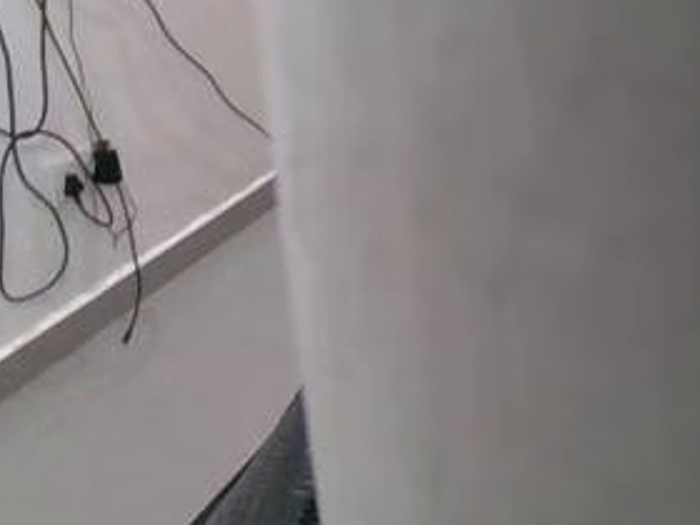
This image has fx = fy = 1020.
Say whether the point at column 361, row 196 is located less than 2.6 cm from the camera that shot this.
no
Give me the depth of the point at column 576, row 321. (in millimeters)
Somewhere near 48 mm.
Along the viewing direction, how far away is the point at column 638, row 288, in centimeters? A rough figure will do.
5 cm.
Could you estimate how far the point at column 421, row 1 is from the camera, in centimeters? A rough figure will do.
Estimated at 5 cm.
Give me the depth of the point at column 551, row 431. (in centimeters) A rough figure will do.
The depth is 5 cm.
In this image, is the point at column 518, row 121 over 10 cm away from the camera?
no
